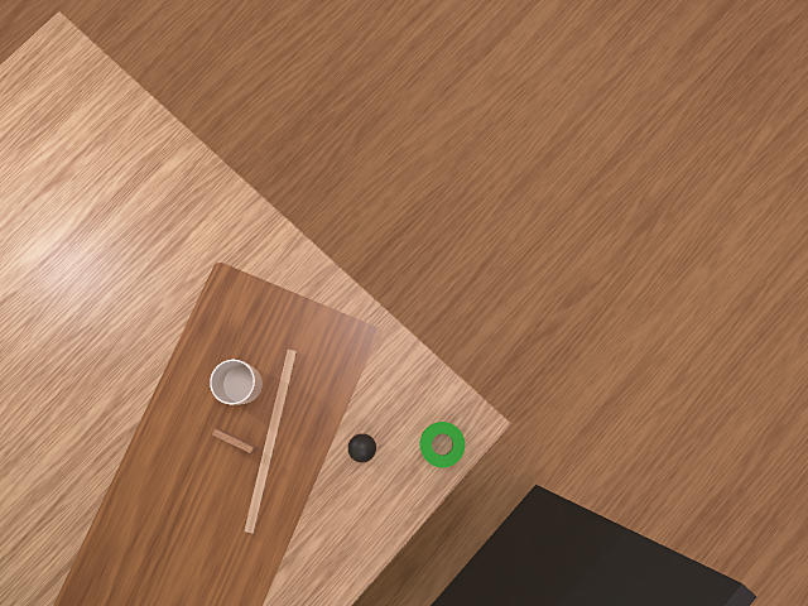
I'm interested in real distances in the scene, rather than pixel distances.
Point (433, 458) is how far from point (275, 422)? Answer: About 9.6 inches
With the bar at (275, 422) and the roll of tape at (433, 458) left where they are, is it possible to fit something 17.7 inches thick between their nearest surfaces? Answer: No
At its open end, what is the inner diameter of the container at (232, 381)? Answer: About 2.4 inches
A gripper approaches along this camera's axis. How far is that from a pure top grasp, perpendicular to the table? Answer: About 9°
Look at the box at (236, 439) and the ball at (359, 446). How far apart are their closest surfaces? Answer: About 5.4 inches
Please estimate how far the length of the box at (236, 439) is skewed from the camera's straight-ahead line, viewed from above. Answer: About 64°
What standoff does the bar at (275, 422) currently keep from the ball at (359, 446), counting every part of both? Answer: About 4.3 inches
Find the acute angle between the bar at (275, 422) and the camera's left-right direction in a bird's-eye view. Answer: About 78°
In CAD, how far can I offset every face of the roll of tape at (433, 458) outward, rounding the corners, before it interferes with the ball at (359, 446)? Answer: About 2.6 inches
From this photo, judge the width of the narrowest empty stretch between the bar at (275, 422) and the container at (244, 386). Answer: About 1.0 inches
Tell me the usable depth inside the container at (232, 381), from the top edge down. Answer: About 2.4 inches
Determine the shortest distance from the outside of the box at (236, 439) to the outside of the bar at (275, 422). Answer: About 0.4 inches
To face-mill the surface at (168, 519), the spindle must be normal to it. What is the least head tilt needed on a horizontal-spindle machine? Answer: About 90°
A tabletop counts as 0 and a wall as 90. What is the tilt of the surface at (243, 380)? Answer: About 0°
